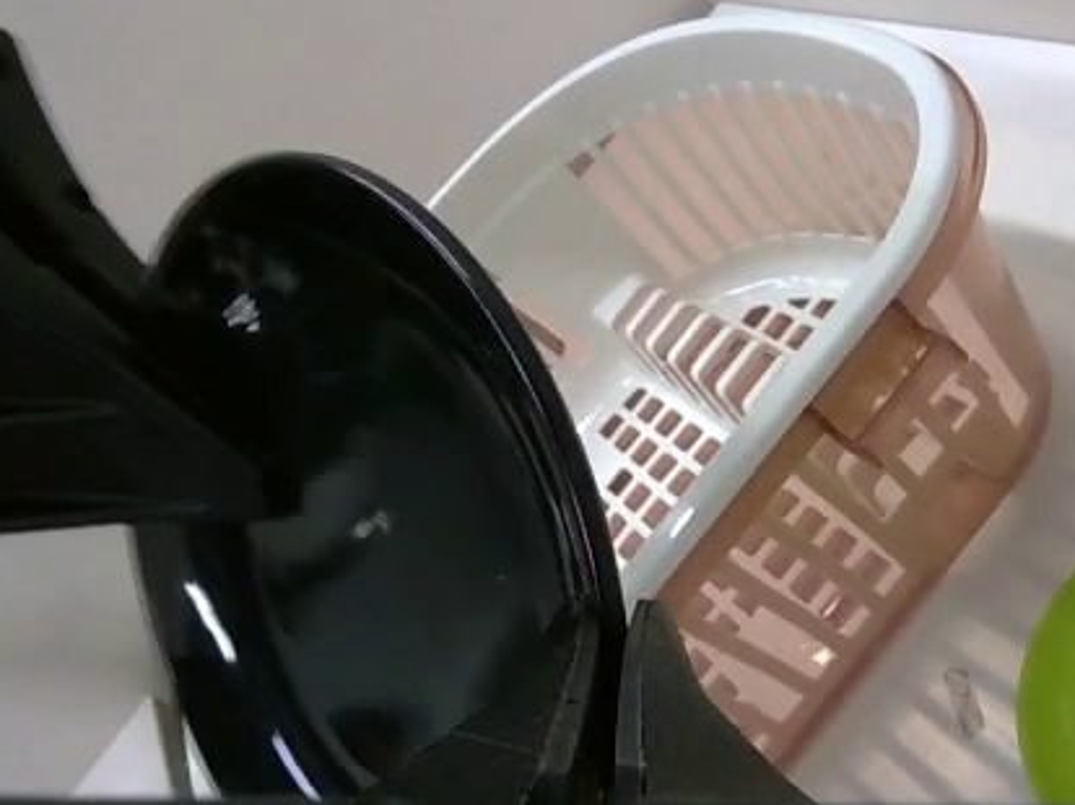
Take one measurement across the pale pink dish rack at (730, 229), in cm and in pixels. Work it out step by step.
Physical size ~ 29.8 cm
Edge pixels: (646, 37), (923, 595)
Size in pixels = sqrt((923 - 646)**2 + (595 - 37)**2) = 623 px
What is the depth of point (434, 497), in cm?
18.3
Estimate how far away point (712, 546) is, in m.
0.328
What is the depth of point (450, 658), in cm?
18.9
